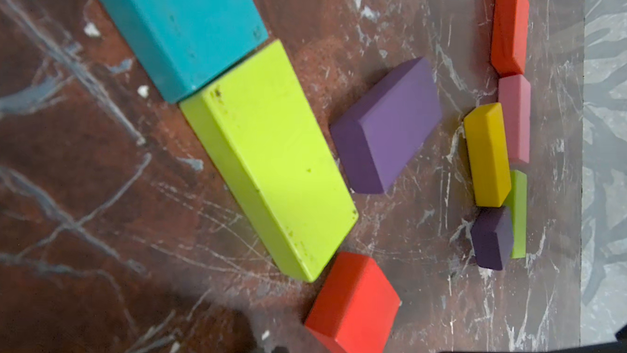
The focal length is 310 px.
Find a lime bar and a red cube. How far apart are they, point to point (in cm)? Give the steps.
Lime bar: at (251, 120), depth ≈ 8.0 cm
Red cube: at (357, 301), depth ≈ 10.7 cm
Gap in the image plane ≈ 6.3 cm
Depth gap = 10.7 − 8.0 = 2.7 cm
Total distance = √(gap in the image plane² + depth gap²) = √(6.3² + 2.7²) = 6.9 cm
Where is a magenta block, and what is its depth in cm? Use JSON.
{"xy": [382, 129], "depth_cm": 11.7}
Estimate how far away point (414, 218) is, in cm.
16.3
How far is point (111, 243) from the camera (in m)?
0.073
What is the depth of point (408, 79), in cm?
12.9
